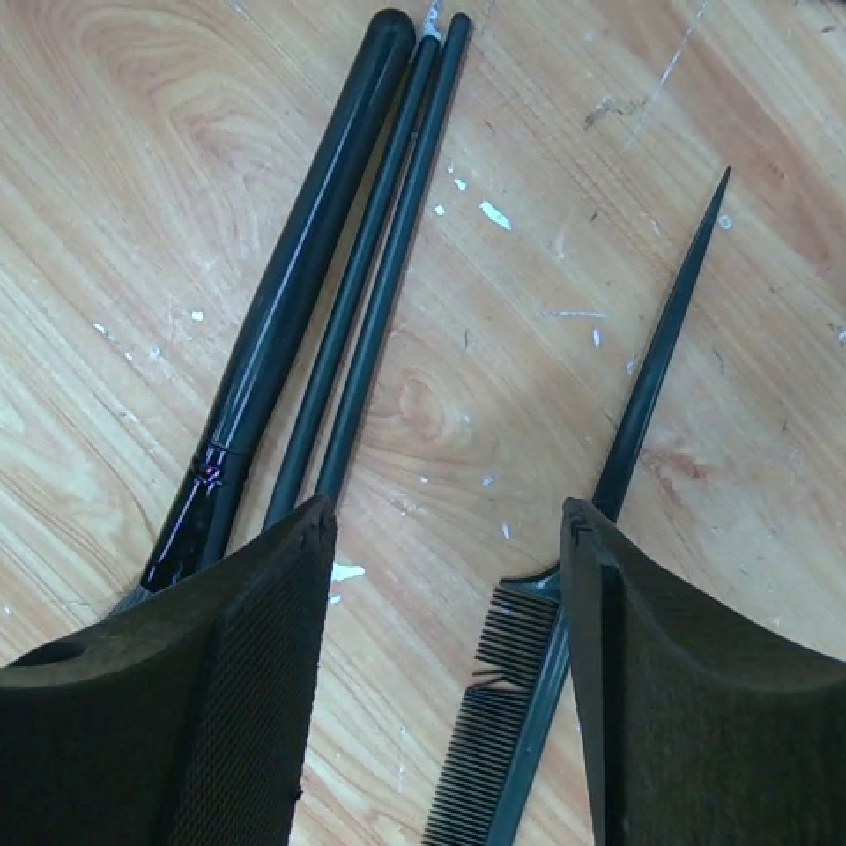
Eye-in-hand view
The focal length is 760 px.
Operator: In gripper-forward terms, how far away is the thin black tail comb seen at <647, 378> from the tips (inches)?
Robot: Roughly 2 in
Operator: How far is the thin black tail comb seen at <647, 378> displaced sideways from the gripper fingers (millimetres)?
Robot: Right: 47 mm
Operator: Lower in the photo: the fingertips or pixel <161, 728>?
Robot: Pixel <161, 728>
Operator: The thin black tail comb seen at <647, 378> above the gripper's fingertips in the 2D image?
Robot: Yes
